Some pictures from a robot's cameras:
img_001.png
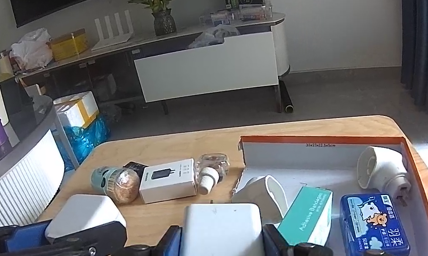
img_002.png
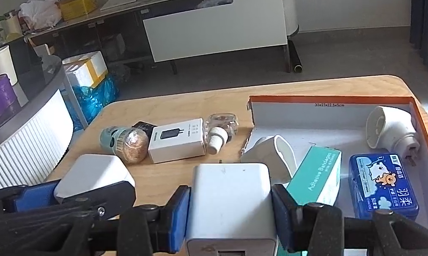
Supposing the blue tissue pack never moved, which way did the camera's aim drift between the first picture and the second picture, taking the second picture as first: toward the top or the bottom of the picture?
the top

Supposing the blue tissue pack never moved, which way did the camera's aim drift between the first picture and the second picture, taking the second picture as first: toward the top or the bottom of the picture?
the top

